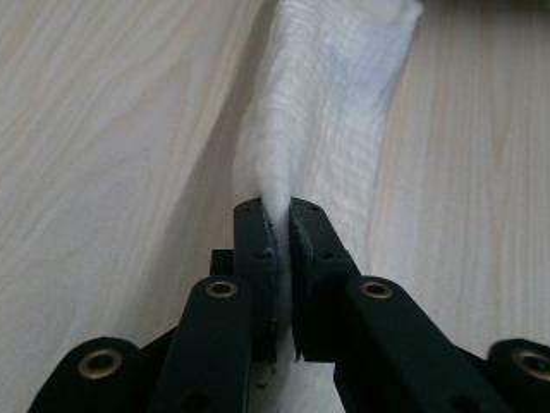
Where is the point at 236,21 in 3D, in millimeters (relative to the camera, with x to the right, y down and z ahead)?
(-22, -105, 209)

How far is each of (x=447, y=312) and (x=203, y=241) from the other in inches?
4.18

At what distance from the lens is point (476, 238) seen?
0.597 ft

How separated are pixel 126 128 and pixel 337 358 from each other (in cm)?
13.5

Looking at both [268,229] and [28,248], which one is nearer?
[268,229]

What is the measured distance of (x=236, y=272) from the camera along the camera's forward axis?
0.260ft

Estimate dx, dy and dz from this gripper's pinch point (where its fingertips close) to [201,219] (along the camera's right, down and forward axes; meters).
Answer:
(-0.030, -0.002, 0.041)

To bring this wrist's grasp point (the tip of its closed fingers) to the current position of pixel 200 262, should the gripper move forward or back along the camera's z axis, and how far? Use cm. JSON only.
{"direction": "forward", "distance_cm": 3.3}

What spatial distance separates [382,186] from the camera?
182 mm

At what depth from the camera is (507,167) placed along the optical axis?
0.21 m

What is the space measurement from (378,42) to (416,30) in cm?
4.3

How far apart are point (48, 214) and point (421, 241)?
6.30 inches

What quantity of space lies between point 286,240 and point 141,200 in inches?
3.12

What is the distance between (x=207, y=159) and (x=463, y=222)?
124 mm

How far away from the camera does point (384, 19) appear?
0.22 m

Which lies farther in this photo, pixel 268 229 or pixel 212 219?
pixel 212 219

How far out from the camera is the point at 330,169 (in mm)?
174

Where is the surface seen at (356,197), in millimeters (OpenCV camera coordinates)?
(37, -4, 173)

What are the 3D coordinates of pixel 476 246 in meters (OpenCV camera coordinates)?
(0.093, 0.019, 0.180)

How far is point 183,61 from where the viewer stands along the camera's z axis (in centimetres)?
18.9

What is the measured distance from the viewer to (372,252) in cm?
16.6

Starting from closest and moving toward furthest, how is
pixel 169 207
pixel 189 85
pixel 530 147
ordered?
pixel 169 207
pixel 189 85
pixel 530 147

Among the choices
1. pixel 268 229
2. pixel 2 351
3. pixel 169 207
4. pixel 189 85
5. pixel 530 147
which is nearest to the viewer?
pixel 268 229

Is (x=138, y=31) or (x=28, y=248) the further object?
(x=138, y=31)

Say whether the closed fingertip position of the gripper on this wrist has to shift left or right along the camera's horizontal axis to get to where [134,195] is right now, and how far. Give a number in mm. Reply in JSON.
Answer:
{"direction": "left", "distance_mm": 58}

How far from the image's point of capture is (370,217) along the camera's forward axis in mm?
172

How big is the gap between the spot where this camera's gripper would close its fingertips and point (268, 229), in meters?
0.02
